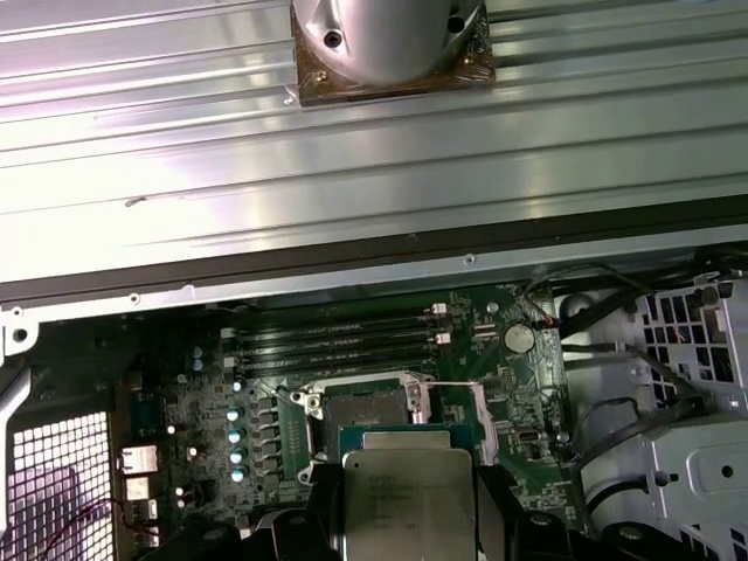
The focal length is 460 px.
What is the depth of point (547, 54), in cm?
37.9
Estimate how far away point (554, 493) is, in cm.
31.5
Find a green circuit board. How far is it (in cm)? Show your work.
Pixel: (253, 357)
Endpoints: (167, 405), (566, 405)
Span in the image = 566 - 167 = 399 px
Actual span: about 28.3 cm
Distance from the camera = focal length * actual span / span in the image = 460 * 28.3 / 399 = 32.6 cm
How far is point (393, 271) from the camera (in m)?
0.186
